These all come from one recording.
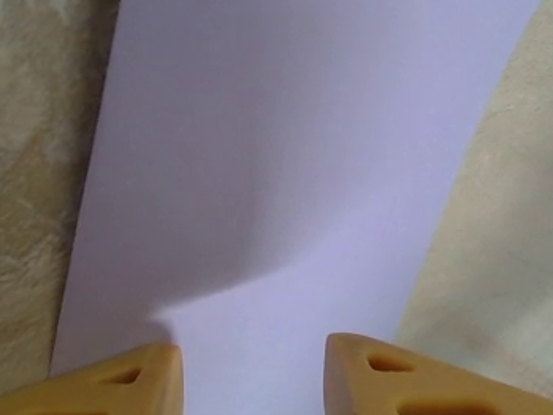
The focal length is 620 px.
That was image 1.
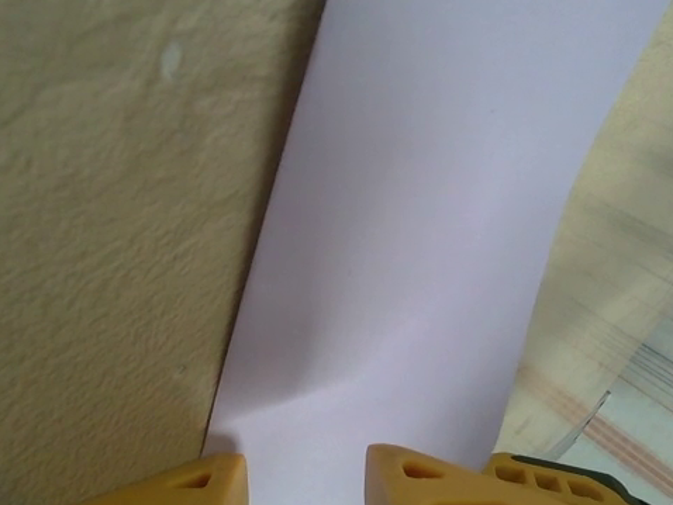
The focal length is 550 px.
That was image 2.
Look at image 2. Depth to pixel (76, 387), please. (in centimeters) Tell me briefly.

5.8 centimetres, roughly.

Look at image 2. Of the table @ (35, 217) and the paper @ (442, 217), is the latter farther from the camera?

Yes.

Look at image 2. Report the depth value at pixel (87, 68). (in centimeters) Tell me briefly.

Looks like 4.1 centimetres.

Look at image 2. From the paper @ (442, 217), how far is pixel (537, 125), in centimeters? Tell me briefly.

Straight line: 2.7 centimetres.

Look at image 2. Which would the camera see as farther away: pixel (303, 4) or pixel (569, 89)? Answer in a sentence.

It's pixel (569, 89).

